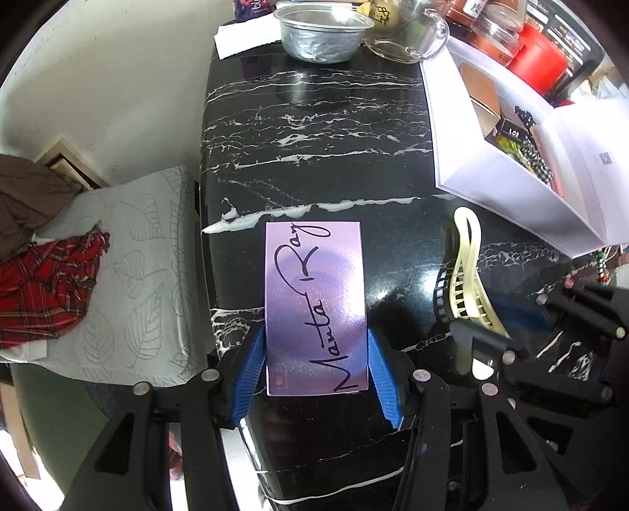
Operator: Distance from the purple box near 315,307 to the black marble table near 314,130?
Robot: 12.7cm.
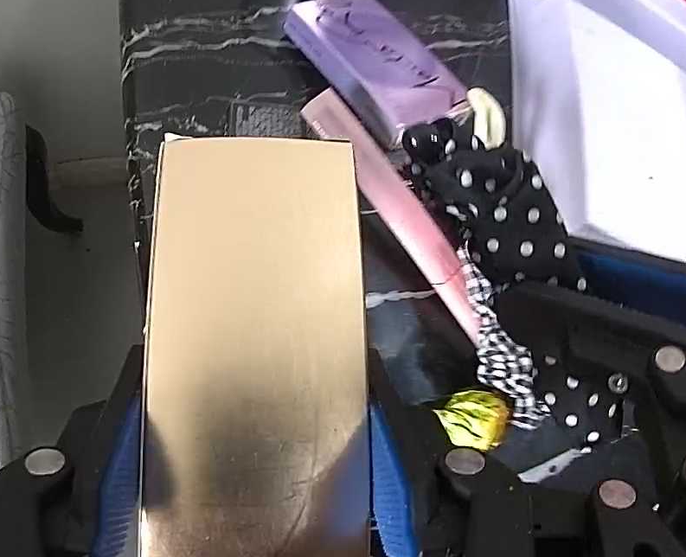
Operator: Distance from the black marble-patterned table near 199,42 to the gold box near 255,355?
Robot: 19.0cm.
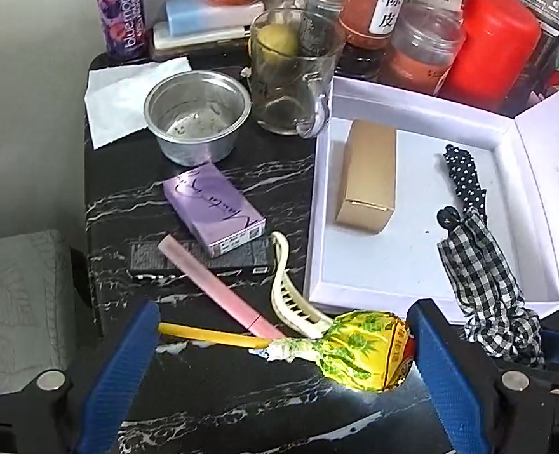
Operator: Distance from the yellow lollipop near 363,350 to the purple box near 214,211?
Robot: 22.2cm.
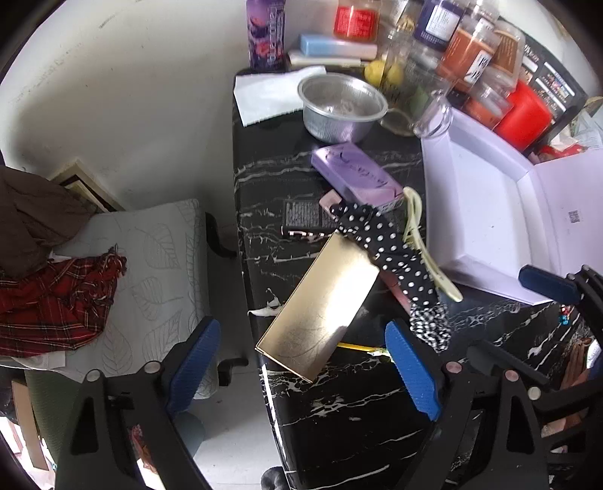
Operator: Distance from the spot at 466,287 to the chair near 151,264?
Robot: 58.8cm.
